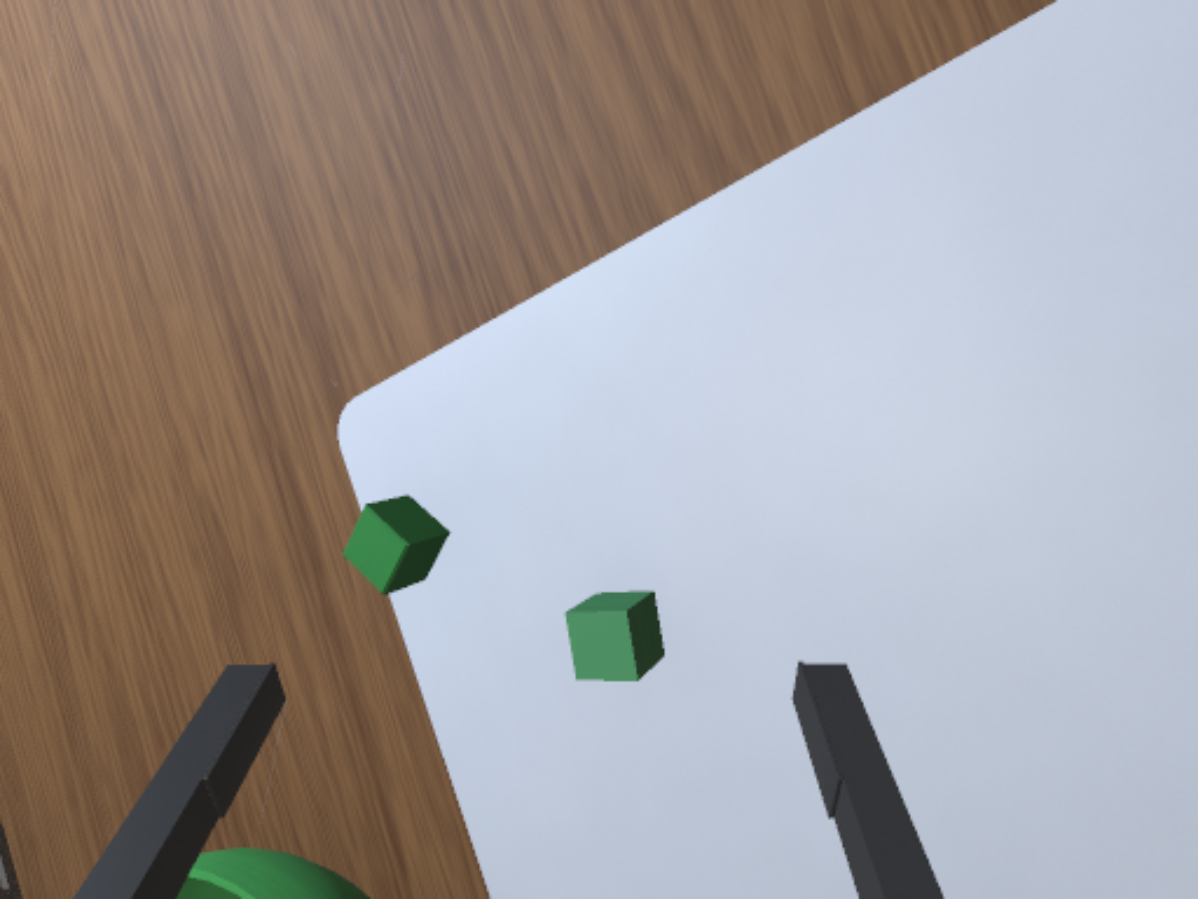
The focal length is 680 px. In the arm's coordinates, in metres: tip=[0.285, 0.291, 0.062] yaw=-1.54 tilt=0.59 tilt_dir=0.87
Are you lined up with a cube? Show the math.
Cube: at (616, 635)
Where the gripper would land: (622, 617)
Error right in the picture ≈ -0.002 m
Error up in the picture ≈ -0.005 m
Picture right, in the arm's axes = (cos(yaw), sin(yaw)) = (cos(-1.54), sin(-1.54)) = (0.031, -1.000)
Picture up, in the arm's axes = (-sin(yaw), cos(yaw)) = (1.000, 0.031)
Move = error right × picture right + error up × picture up = -0.002 × (0.031, -1.000) + (-0.005) × (1.000, 0.031) = (-0.005, 0.002) m
New position = tip + move = (0.285, 0.291) + (-0.005, 0.002) = (0.280, 0.293) m
Distance to move = √((-0.005)² + 0.002²) = 0.005 m
Lined up (within 0.02 m)? 0.005 < 0.02, so yes
